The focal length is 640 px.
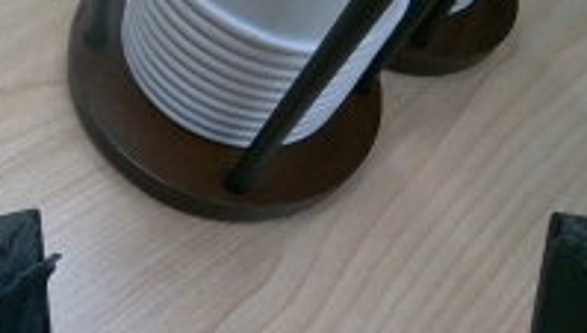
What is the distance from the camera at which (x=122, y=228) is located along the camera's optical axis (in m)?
0.186

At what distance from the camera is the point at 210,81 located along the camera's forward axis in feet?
0.586

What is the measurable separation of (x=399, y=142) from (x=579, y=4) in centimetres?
14.2

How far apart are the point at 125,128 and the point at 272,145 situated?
0.051 m

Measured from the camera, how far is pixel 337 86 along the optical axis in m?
0.192

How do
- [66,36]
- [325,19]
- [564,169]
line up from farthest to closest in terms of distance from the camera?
[564,169], [66,36], [325,19]

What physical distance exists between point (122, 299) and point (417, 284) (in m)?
0.096

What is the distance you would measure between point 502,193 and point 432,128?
0.035 metres

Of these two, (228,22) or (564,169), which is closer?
(228,22)

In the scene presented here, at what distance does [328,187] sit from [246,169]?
3.5cm

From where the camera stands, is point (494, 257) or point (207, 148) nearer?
point (207, 148)

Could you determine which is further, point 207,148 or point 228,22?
point 207,148

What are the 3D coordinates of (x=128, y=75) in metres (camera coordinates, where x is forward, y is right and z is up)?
(0.201, -0.052, 0.029)

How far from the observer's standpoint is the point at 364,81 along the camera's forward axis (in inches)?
8.87

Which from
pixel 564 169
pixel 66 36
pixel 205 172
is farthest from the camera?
pixel 564 169

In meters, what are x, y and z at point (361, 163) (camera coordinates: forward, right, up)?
(0.217, 0.022, 0.001)

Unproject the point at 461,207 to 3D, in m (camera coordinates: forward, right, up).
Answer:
(0.236, 0.059, -0.015)

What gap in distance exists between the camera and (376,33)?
0.176 m

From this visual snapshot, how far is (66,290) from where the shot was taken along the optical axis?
0.171 metres

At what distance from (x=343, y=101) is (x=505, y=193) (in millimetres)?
73

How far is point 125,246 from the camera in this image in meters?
0.183

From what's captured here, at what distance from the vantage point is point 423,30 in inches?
9.71

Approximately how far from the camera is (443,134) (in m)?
0.251
